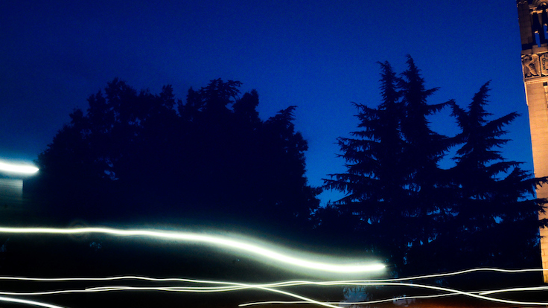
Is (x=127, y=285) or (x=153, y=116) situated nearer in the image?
(x=127, y=285)

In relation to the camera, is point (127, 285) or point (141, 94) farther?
point (141, 94)

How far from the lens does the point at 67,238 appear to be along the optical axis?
18.7 meters

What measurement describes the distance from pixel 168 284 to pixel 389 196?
11.4 m

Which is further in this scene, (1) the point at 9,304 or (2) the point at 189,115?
(2) the point at 189,115

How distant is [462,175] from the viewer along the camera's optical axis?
27675 millimetres

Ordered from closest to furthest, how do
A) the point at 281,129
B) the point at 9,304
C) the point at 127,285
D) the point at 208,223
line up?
the point at 9,304 → the point at 127,285 → the point at 208,223 → the point at 281,129

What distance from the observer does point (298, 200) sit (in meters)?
26.0

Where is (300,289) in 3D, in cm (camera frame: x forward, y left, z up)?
(2008, -80, -414)

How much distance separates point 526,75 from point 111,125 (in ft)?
84.4

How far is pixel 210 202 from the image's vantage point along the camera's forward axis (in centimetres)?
2405

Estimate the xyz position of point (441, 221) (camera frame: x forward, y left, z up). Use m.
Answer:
(27.37, -6.86, -2.80)

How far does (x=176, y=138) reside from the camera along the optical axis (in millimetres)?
26167

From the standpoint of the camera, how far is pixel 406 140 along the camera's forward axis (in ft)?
93.8

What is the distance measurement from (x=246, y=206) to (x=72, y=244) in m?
7.26

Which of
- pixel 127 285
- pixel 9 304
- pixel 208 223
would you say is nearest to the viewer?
pixel 9 304

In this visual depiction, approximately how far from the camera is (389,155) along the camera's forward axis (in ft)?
91.2

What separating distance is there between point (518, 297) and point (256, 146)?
1118cm

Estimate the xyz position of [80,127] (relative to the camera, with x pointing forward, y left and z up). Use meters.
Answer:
(30.22, 8.76, 1.17)

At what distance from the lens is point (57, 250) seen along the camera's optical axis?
1820 centimetres

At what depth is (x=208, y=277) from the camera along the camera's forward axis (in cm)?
1884

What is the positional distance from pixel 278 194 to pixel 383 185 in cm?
479

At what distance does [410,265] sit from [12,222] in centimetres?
1471
